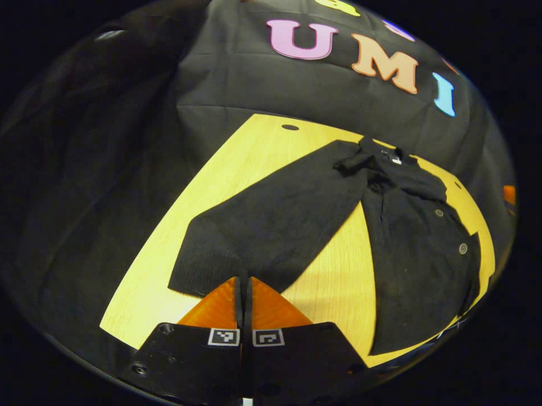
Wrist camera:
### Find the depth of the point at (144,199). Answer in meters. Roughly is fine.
0.62 meters

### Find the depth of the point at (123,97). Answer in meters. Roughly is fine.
0.34 meters

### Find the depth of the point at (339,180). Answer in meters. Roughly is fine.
0.29 meters

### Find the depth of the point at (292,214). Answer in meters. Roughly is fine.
0.23 meters

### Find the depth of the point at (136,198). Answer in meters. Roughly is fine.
0.57 meters

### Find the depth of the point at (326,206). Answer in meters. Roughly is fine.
0.25 meters

